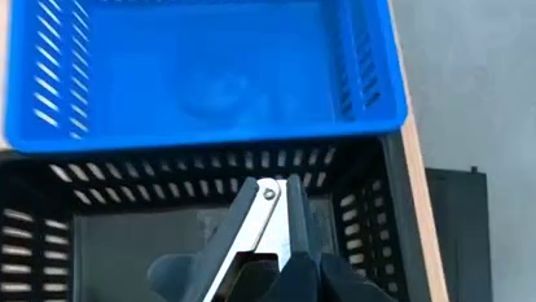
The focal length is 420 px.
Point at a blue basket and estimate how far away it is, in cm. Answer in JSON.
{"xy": [178, 57], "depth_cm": 22.3}
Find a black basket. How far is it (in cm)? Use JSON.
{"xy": [88, 213], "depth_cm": 19.5}
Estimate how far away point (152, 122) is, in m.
0.214
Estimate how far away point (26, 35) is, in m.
0.162
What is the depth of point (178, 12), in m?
0.227
